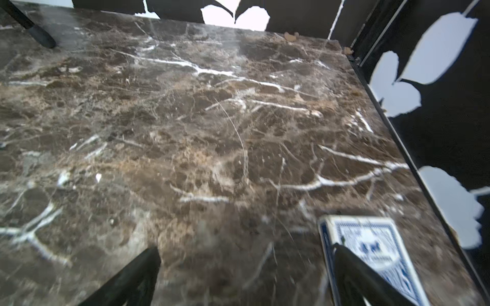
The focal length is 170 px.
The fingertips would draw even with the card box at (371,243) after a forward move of 4.2 cm.
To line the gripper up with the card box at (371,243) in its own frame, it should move 11.3 cm right and 4.3 cm down.
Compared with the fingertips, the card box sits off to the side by 11.3 cm right.
